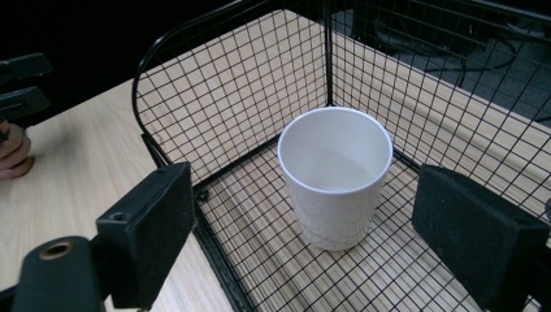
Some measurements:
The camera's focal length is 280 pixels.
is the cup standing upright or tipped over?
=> standing upright
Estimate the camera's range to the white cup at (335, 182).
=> about 269 millimeters
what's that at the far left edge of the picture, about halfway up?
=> it looks like part of someone's hand.
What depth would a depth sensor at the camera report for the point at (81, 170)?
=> about 365 millimeters
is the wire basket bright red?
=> no, it's black
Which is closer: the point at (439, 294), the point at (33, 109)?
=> the point at (439, 294)
